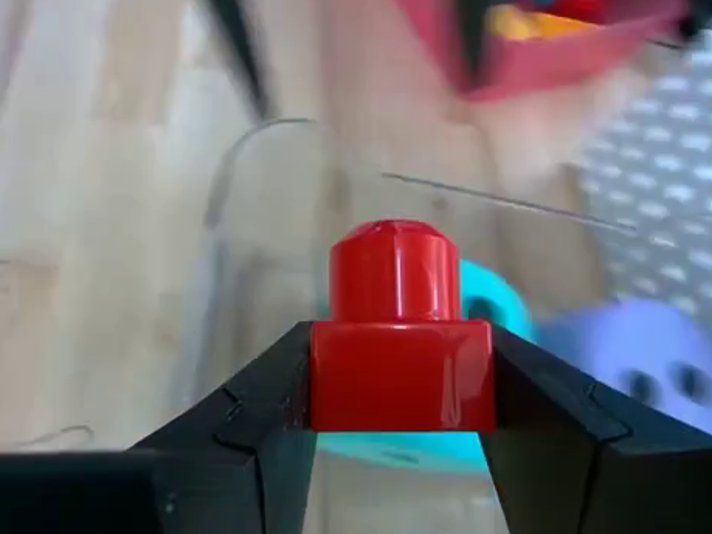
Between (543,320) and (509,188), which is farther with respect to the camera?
(509,188)

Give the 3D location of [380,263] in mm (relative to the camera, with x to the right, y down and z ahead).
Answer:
(5, -1, 98)

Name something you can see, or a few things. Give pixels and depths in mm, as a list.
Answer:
- red plastic brick (402, 336): 90 mm

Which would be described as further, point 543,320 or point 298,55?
point 298,55

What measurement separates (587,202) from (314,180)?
0.19m

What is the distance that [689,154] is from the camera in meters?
0.28

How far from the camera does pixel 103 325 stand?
24.6 cm

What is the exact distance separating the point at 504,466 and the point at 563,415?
0.02 m

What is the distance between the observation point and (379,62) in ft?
1.19

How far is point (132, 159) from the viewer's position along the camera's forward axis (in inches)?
11.15

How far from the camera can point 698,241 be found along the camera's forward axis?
0.886 ft

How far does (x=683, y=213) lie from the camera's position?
0.28 m

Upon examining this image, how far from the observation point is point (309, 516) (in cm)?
23.8

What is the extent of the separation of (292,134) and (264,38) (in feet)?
0.26

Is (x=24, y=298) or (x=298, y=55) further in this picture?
(x=298, y=55)

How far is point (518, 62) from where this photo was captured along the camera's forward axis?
33.6 centimetres

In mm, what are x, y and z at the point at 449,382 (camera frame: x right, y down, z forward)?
(16, 20, 88)

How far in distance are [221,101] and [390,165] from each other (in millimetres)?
113
